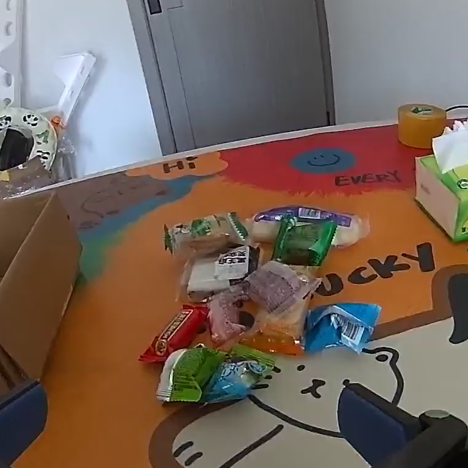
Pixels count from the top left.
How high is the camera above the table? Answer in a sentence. The camera is at 27.6 cm.
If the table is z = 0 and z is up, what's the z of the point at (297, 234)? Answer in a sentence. Its height is 3.2 cm.
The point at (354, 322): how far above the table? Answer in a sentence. It's 2.8 cm up.
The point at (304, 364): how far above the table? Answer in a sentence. Its height is 0.0 cm.
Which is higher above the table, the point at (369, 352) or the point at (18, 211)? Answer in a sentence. The point at (18, 211) is higher.
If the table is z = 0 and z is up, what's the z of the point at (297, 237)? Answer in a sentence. It's 3.0 cm up.
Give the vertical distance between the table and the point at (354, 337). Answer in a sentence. Its height is 2.2 cm.
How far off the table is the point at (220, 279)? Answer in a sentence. It's 2.8 cm up.
